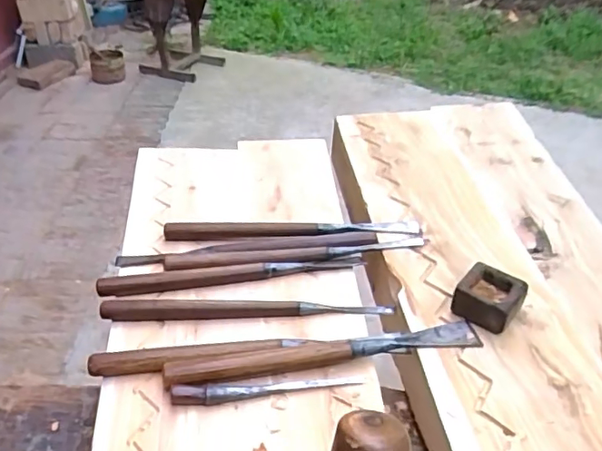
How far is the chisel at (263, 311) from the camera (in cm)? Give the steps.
Edges: (99, 309), (393, 311)
True size ≈ 25.9 cm
Size in pixels = √((393 - 99)² + (311 - 309)²) = 294 px
Focal length ≈ 530 px
Depth = focal length × true size / size in pixels = 530 × 25.9 / 294 = 46.7 cm
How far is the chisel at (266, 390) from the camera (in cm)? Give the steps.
Edges: (169, 391), (362, 384)
True size ≈ 14.4 cm
Size in pixels = √((362 - 169)² + (391 - 384)²) = 193 px
Depth = focal length × true size / size in pixels = 530 × 14.4 / 193 = 39.5 cm
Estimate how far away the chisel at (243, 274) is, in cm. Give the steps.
Edges: (95, 288), (351, 266)
True size ≈ 24.5 cm
Size in pixels = √((351 - 95)² + (288 - 266)²) = 257 px
Depth = focal length × true size / size in pixels = 530 × 24.5 / 257 = 50.5 cm
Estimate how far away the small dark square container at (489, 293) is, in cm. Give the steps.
Edges: (457, 283), (518, 311)
True size ≈ 5.7 cm
Size in pixels = √((518 - 457)² + (311 - 283)²) = 67 px
Depth = focal length × true size / size in pixels = 530 × 5.7 / 67 = 45.1 cm
